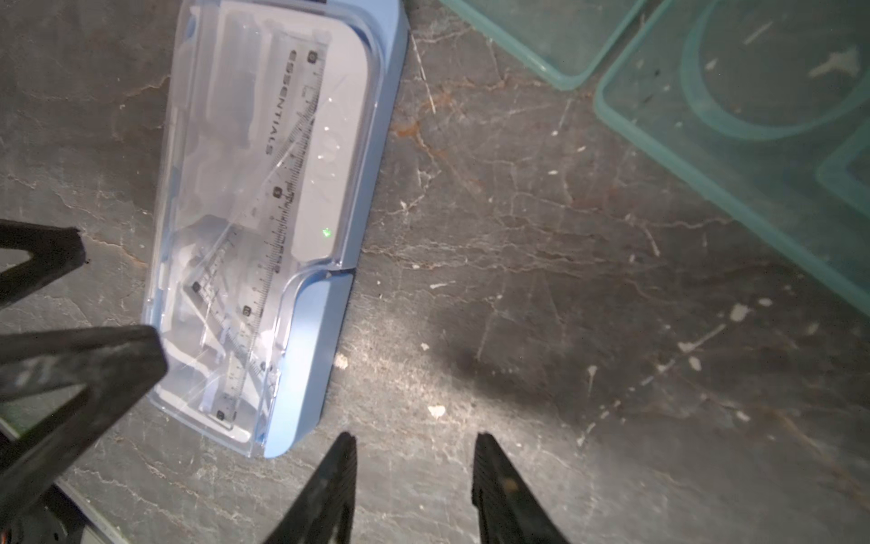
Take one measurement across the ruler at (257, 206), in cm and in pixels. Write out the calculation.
Real size ≈ 16.5 cm
Endpoints: (206, 413), (300, 38)
Size in pixels = √((300 - 206)² + (413 - 38)²) = 387 px
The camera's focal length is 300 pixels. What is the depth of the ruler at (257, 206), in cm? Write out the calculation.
Depth = focal length × real size / size in pixels = 300 × 16.5 / 387 = 12.8 cm
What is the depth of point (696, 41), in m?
0.098
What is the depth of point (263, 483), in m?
0.170
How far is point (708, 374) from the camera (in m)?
0.104
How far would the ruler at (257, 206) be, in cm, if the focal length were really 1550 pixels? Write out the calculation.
Depth = focal length × real size / size in pixels = 1550 × 16.5 / 387 = 66.1 cm
